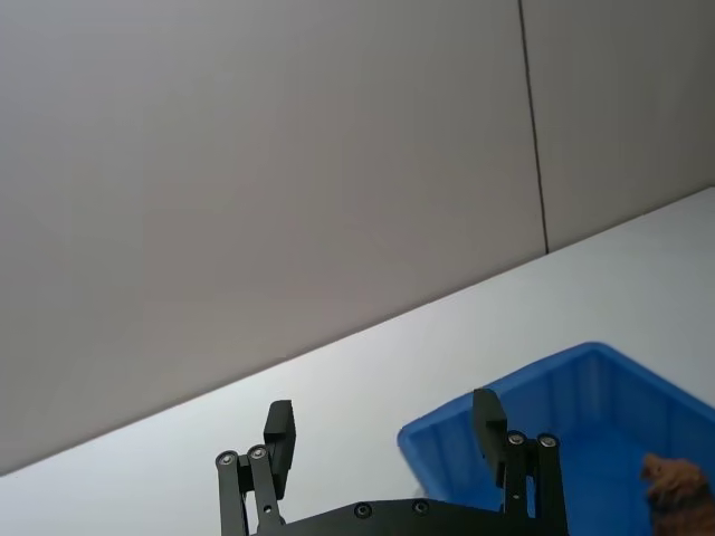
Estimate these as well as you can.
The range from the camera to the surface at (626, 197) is 65.5 centimeters.
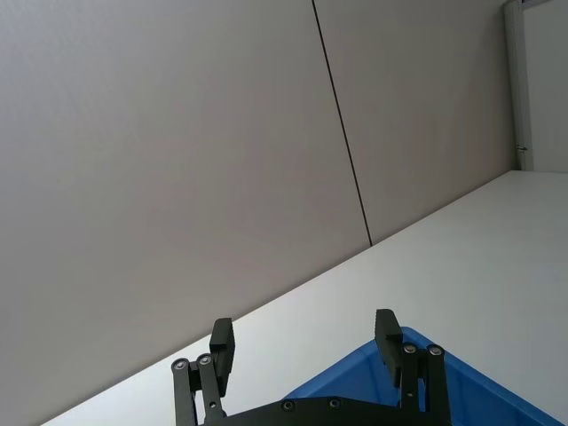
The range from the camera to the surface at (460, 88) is 68.4 centimeters.
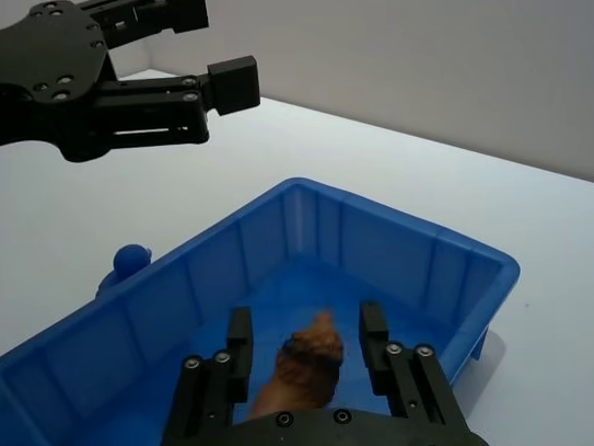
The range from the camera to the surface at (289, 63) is 62.5 centimeters.
